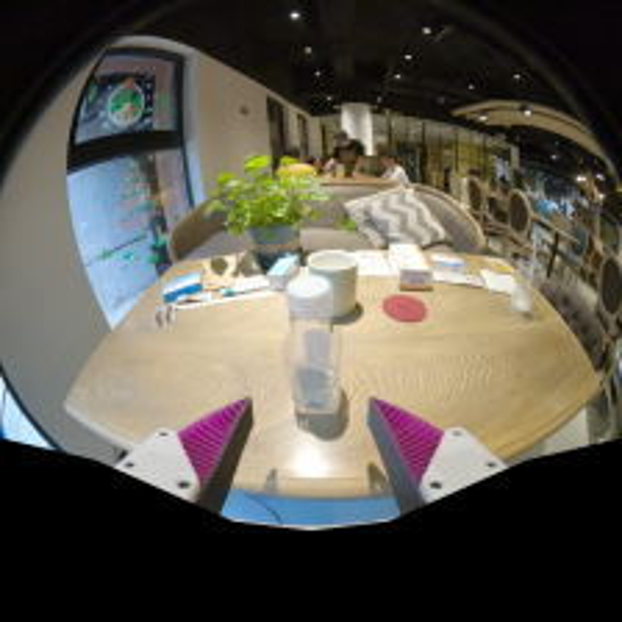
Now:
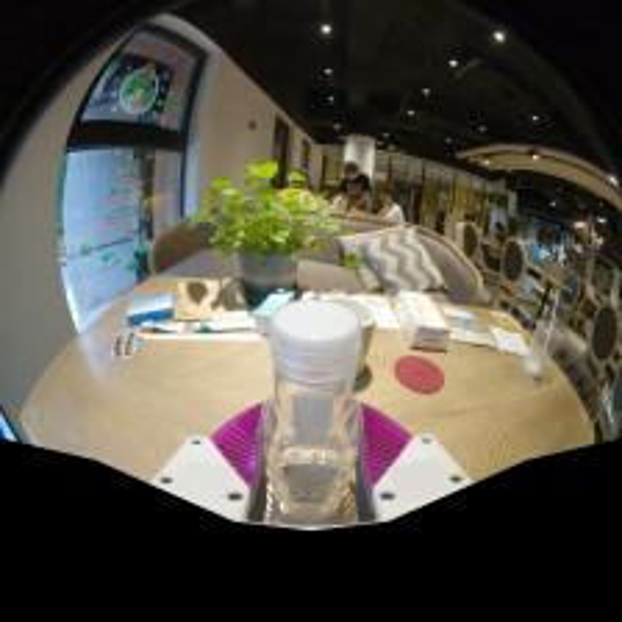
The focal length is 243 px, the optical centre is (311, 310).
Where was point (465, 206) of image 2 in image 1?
[469, 162]
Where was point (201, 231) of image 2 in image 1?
[214, 218]
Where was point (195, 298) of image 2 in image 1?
[218, 271]
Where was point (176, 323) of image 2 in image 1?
[205, 293]
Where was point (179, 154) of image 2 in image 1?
[178, 150]
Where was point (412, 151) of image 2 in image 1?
[408, 112]
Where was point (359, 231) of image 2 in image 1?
[359, 196]
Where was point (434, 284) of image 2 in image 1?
[437, 238]
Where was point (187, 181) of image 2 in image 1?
[191, 173]
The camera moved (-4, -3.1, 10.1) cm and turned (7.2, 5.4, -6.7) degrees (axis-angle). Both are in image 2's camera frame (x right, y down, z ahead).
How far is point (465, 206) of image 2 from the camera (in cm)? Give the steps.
Match in image 1: (469, 162)
Lens distortion: too large to triangulate
Estimated depth ≈ 512.5 cm
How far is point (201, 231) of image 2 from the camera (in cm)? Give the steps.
Match in image 1: (214, 218)
Lens distortion: too large to triangulate
Estimated depth ≈ 145.1 cm
